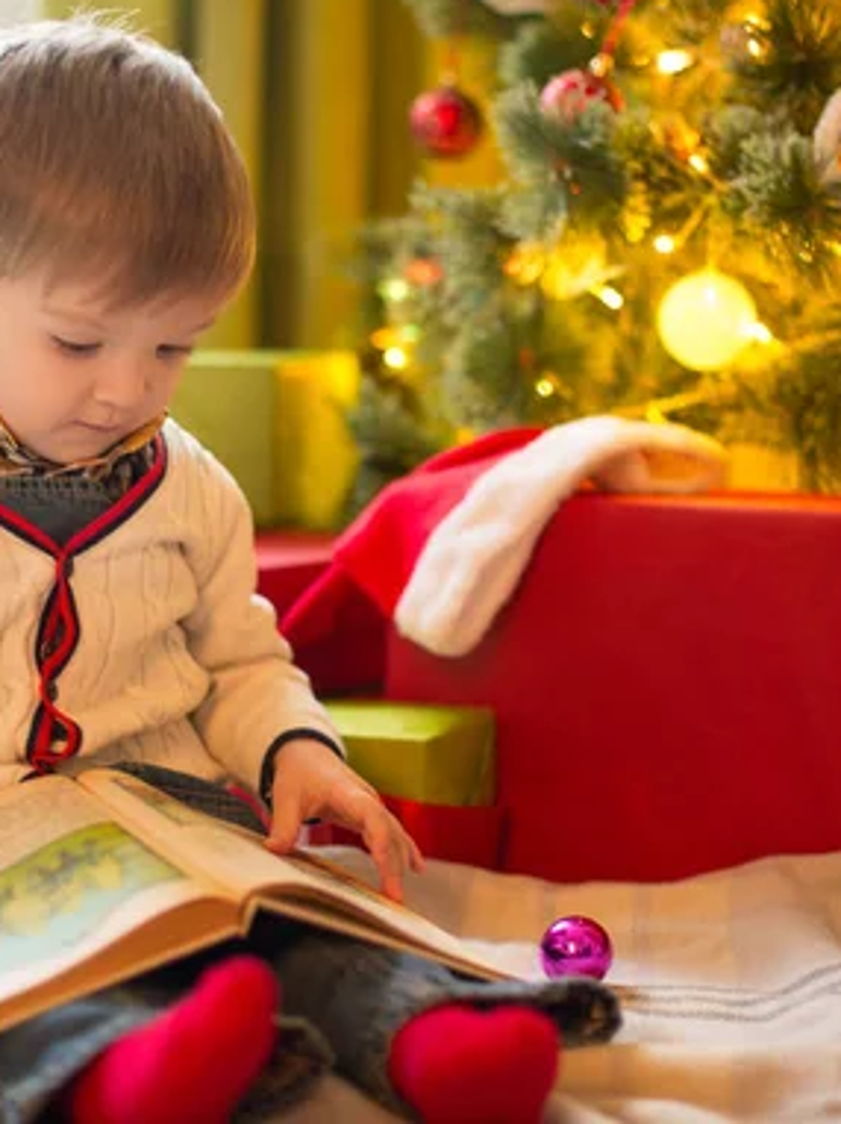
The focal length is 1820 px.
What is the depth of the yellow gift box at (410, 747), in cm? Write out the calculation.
Edge pixels: (331, 720), (495, 731)
Physical size ≈ 12.4 cm
Size in the image = sqrt((495 - 331)^2 + (731 - 720)^2) = 164 px
Depth = focal length * physical size / size in the image = 1820 * 12.4 / 164 = 137.6 cm
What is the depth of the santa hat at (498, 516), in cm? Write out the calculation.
Edge pixels: (298, 654), (650, 420)
Physical size ≈ 33.2 cm
Size in the image = sqrt((650 - 298)^2 + (654 - 420)^2) = 423 px
Depth = focal length * physical size / size in the image = 1820 * 33.2 / 423 = 142.8 cm
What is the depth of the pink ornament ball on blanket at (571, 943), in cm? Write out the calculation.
Edge pixels: (538, 947), (613, 947)
Physical size ≈ 4.7 cm
Size in the image = 613 - 538 = 75 px
Depth = focal length * physical size / size in the image = 1820 * 4.7 / 75 = 114.1 cm
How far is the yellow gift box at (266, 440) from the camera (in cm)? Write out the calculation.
Edge pixels: (171, 408), (354, 408)
Physical size ≈ 18.8 cm
Size in the image = 354 - 171 = 183 px
Depth = focal length * physical size / size in the image = 1820 * 18.8 / 183 = 187.0 cm
